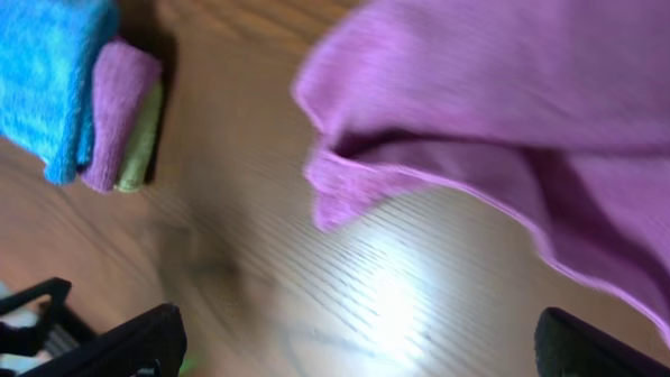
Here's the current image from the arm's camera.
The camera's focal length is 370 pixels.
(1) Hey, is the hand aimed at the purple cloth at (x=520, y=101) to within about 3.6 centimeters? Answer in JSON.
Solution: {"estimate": false}
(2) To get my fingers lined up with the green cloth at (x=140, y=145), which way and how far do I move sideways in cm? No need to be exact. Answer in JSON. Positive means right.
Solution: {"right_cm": -20}
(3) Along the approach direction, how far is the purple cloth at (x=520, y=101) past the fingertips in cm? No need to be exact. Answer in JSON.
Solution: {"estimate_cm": 11}
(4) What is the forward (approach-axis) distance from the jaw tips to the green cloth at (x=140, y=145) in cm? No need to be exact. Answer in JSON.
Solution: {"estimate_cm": 25}
